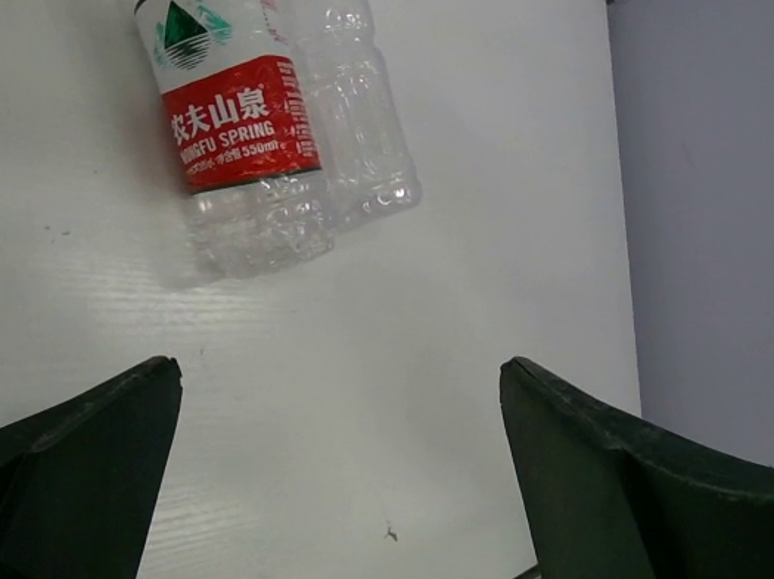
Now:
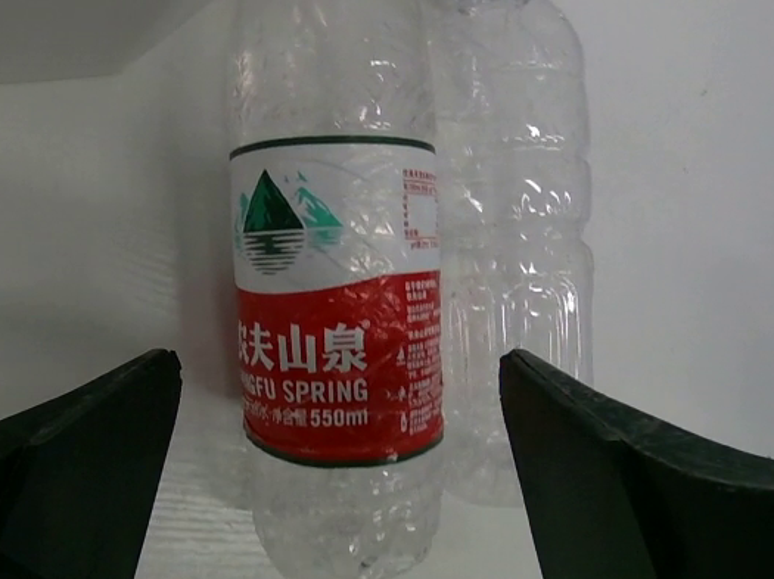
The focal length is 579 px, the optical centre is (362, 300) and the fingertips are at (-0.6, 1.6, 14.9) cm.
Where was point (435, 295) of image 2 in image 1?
[294, 74]
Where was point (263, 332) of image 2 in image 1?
[197, 108]
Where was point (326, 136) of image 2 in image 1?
out of view
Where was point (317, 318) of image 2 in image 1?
[231, 87]
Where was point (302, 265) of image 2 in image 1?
[213, 55]
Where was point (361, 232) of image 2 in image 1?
[244, 28]
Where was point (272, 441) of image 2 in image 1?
[219, 179]
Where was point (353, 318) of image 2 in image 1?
[253, 83]
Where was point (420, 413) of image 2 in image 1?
[306, 144]
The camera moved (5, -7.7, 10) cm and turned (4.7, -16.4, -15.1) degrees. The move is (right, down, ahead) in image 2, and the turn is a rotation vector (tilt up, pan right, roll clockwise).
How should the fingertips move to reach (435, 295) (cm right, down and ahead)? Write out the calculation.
Match in image 1: (294, 74)
Lens distortion: small
Corrected for the turn = (294, 74) rotated by (-4.7, 16.4, 15.1) degrees = (514, 135)
Disparity in y = 135 - 295 = -160 px
Pixels from centre = 135 - 300 = -165 px
Depth = (focal length * move down - pixels from centre * move ahead) / disparity = (579 * (-7.7) - (-165) * 10) / (-160) = (-4458.3 - (-1650)) / (-160) = -2808.3 / (-160) = 17.6 cm
Right of the camera = (x - centre x) * depth / focal length = (435 - 362) * 17.6 / 579 = 2.2 cm
Down from the camera = (y - centre y) * depth / focal length = (295 - 300) * 17.6 / 579 = -0.2 cm
Offset = (right, down, depth) - fingertips = (2.2, -0.2, 17.6) - (-0.6, 1.6, 14.9) = (2.8, -1.8, 2.7) cm
Between the fingers? no
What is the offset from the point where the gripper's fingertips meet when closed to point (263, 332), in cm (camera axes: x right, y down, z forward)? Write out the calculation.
Match in image 1: (197, 108)
Lens distortion: small
Corrected for the turn = (197, 108) rotated by (-4.7, 16.4, 15.1) degrees = (413, 150)
Disparity in y = 150 - 332 = -182 px
Pixels from centre = 150 - 300 = -150 px
Depth = (focal length * move down - pixels from centre * move ahead) / disparity = (579 * (-7.7) - (-150) * 10) / (-182) = (-4458.3 - (-1500)) / (-182) = -2958.3 / (-182) = 16.3 cm
Right of the camera = (x - centre x) * depth / focal length = (263 - 362) * 16.3 / 579 = -2.8 cm
Down from the camera = (y - centre y) * depth / focal length = (332 - 300) * 16.3 / 579 = 0.9 cm
Offset = (right, down, depth) - fingertips = (-2.8, 0.9, 16.3) - (-0.6, 1.6, 14.9) = (-2.2, -0.7, 1.4) cm
Between the fingers? maybe
